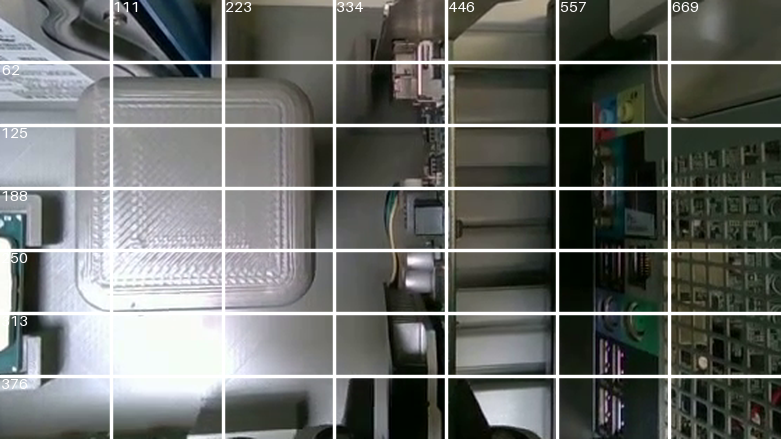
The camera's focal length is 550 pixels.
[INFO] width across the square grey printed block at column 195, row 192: 0.028 meters
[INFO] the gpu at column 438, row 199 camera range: 0.131 meters
